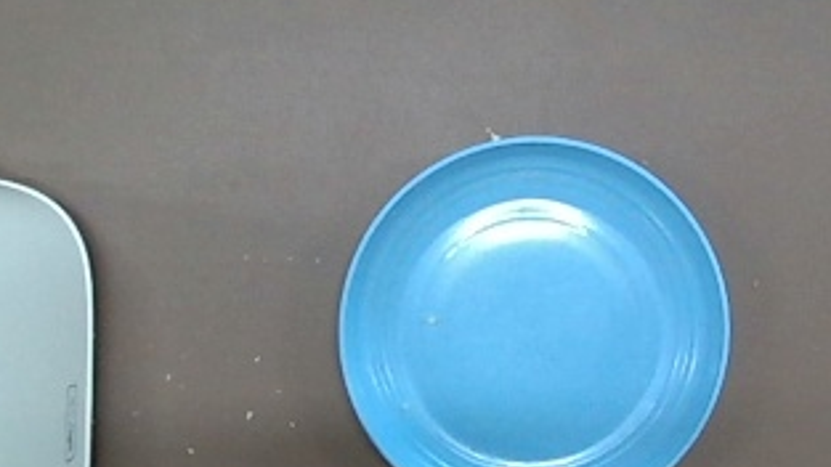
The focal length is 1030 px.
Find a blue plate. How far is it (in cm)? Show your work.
Pixel: (534, 298)
Opposite edges: (341, 331), (728, 331)
Apparent span = 728 − 341 = 387 px
Physical span ≈ 19.8 cm
Distance from the camera = focal length × physical span ÷ apparent span = 1030 × 19.8 ÷ 387 = 52.7 cm
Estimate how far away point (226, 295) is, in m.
0.54
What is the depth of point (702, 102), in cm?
54.3
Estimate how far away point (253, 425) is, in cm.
54.7
